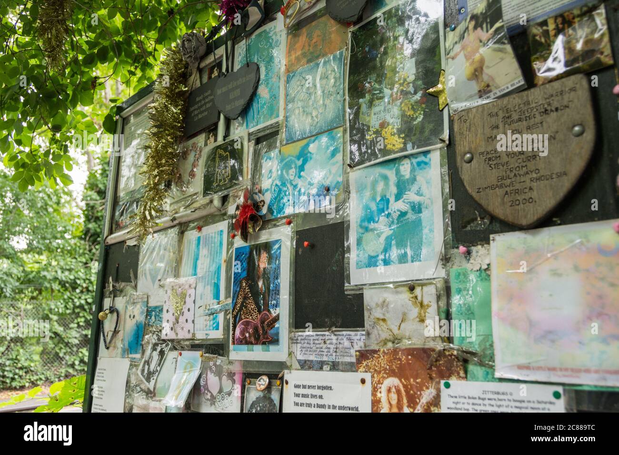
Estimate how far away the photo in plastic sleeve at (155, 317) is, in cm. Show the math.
Edge pixels: (154, 305), (154, 326)
Real span: about 9.1 cm
Apparent span = 326 - 305 = 21 px
Focal length: about 470 px
Depth = focal length * real span / apparent span = 470 * 9.1 / 21 = 203.7 cm
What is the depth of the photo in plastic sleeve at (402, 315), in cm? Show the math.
Edge pixels: (364, 315), (438, 315)
Real span: about 19.5 cm
Apparent span = 438 - 364 = 74 px
Depth = focal length * real span / apparent span = 470 * 19.5 / 74 = 123.9 cm
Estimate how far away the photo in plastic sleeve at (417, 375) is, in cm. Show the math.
Edge pixels: (357, 372), (466, 372)
Real span: about 27.2 cm
Apparent span = 466 - 357 = 109 px
Depth = focal length * real span / apparent span = 470 * 27.2 / 109 = 117.3 cm
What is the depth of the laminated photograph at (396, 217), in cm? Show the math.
Edge pixels: (396, 159), (396, 282)
Real span: about 33.7 cm
Apparent span = 282 - 159 = 123 px
Depth = focal length * real span / apparent span = 470 * 33.7 / 123 = 128.8 cm
